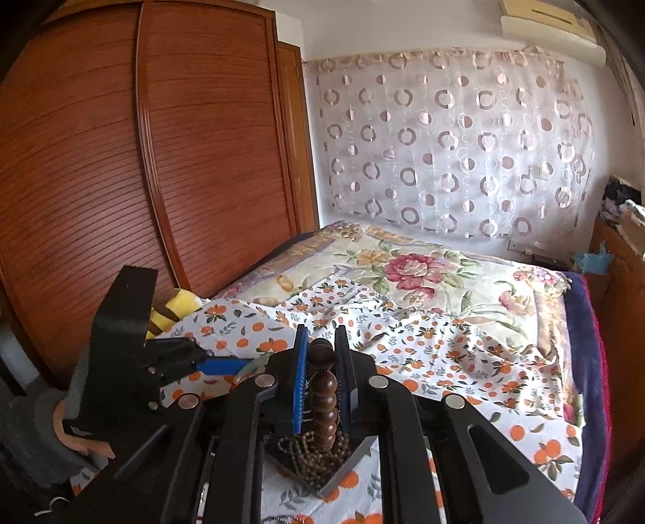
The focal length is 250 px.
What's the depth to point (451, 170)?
154.8 cm
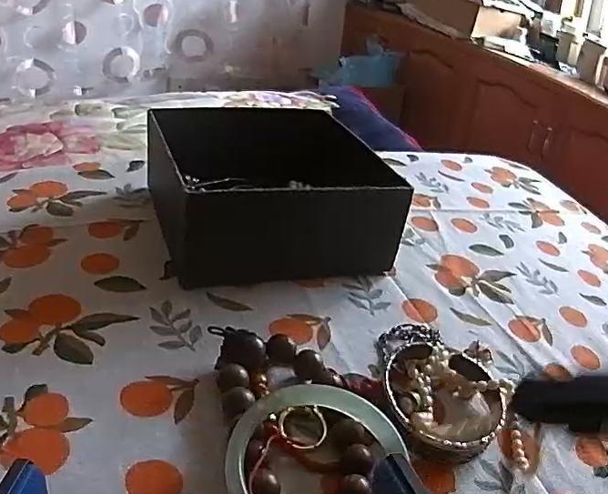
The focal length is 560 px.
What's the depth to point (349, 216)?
29.8 cm
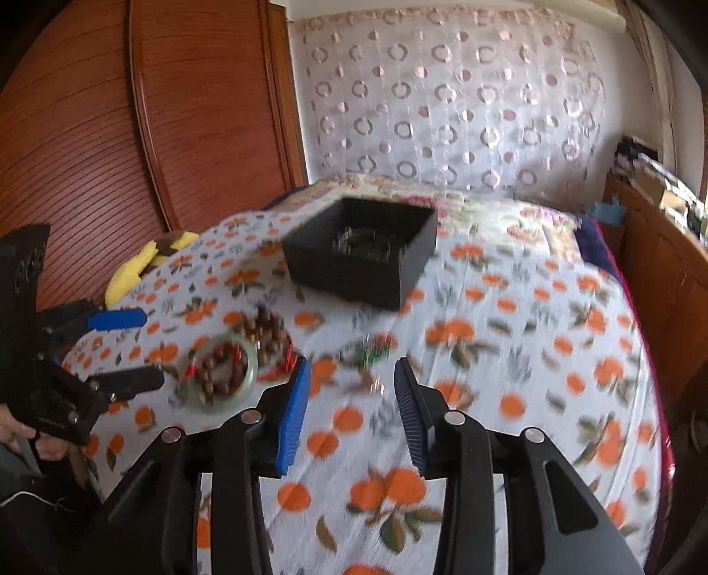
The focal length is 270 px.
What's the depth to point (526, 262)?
28.8 cm
